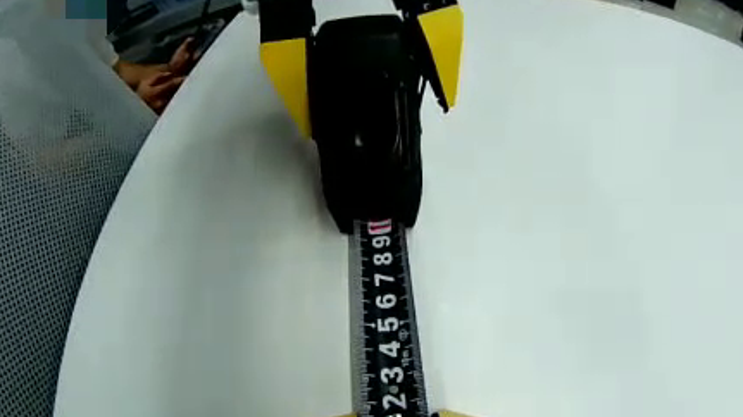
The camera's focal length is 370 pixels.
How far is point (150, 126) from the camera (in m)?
0.256
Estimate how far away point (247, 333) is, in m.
0.146
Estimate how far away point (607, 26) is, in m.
0.358
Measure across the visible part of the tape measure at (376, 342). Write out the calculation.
Physical span ≈ 2.4 cm
Opposite edges: (353, 344), (417, 339)
Span in pixels = √((417 - 353)² + (344 - 339)²) = 64 px
